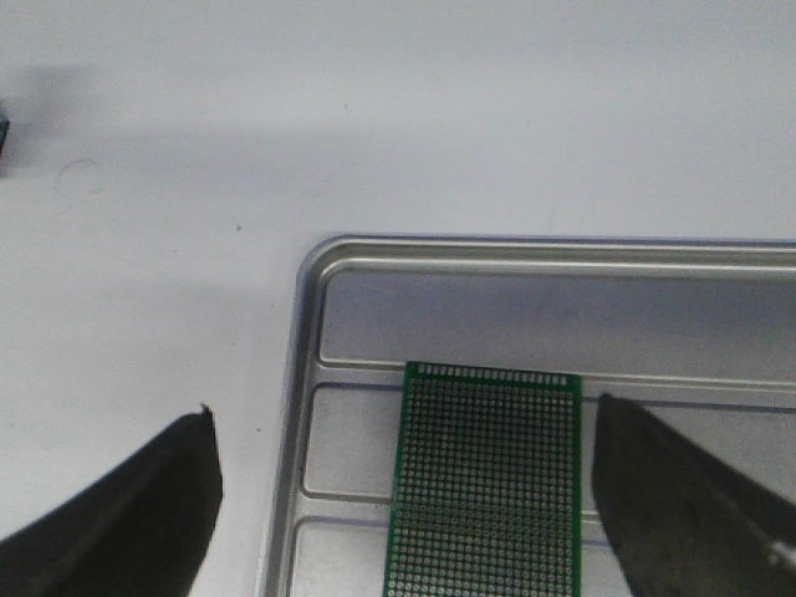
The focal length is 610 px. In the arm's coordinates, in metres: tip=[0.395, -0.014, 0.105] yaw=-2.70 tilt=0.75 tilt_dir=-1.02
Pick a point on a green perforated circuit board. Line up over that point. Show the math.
Green perforated circuit board: pixel (485, 521)
Where the gripper would land: (438, 488)
Gap right in the image ~ 0.015 m
Gap up in the image ~ -0.011 m
Image right, in the arm's axes = (cos(yaw), sin(yaw)) = (cos(-2.70), sin(-2.70)) = (-0.904, -0.427)
Image up, in the arm's axes = (-sin(yaw), cos(yaw)) = (0.427, -0.904)
Move = gap right * image right + gap up * image up = 0.015 * (-0.904, -0.427) + (-0.011) * (0.427, -0.904) = (-0.018, 0.004) m
Goal = tip + move = (0.395, -0.014) + (-0.018, 0.004) = (0.377, -0.010) m
Distance to move = sqrt((-0.018)**2 + 0.004**2) = 0.018 m
Already lined up (within 0.02 m)? 0.018 < 0.02, so yes
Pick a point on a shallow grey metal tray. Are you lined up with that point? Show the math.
Shallow grey metal tray: pixel (680, 328)
Where the gripper would land: (438, 488)
Gap right in the image ~ 0.086 m
Gap up in the image ~ 0.051 m
Image right, in the arm's axes = (cos(yaw), sin(yaw)) = (cos(-2.70), sin(-2.70)) = (-0.904, -0.427)
Image up, in the arm's axes = (-sin(yaw), cos(yaw)) = (0.427, -0.904)
Move = gap right * image right + gap up * image up = 0.086 * (-0.904, -0.427) + 0.051 * (0.427, -0.904) = (-0.056, -0.083) m
Goal = tip + move = (0.395, -0.014) + (-0.056, -0.083) = (0.339, -0.097) m
Distance to move = sqrt((-0.056)**2 + (-0.083)**2) = 0.100 m
Lined up (within 0.02 m)? 0.100 >= 0.02, so no
